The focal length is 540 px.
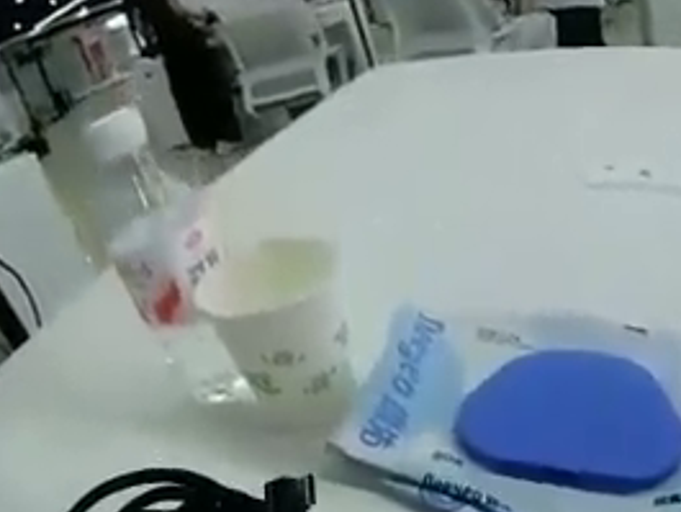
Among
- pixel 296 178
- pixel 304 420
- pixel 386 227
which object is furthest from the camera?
pixel 296 178

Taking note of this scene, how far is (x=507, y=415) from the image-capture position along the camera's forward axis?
23.8cm

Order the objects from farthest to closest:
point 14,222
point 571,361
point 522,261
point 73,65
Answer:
point 73,65 → point 14,222 → point 522,261 → point 571,361

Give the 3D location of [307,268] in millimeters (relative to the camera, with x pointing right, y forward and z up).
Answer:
(-16, 265, -6)

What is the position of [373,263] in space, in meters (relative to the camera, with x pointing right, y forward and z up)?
(0.025, 0.411, -0.006)

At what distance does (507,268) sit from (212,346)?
0.666ft

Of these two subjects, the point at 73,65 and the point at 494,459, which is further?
the point at 73,65

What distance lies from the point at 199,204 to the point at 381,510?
182mm

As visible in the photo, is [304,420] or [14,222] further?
[14,222]

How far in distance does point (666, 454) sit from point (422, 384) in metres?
0.128

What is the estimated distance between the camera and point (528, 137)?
55.7 cm

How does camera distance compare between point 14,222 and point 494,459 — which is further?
point 14,222

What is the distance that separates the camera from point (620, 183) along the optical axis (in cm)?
42.6

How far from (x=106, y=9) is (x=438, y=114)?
5529 mm

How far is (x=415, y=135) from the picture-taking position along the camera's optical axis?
651 mm

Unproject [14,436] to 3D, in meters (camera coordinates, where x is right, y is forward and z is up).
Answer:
(-0.239, 0.332, -0.129)

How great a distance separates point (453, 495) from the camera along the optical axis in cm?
21.1

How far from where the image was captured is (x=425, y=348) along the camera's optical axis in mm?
284

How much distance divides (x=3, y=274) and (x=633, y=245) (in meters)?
1.963

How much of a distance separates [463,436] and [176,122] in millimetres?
4562

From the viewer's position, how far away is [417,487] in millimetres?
220

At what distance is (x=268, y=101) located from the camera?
118.43 inches

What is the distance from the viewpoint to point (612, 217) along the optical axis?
1.260ft
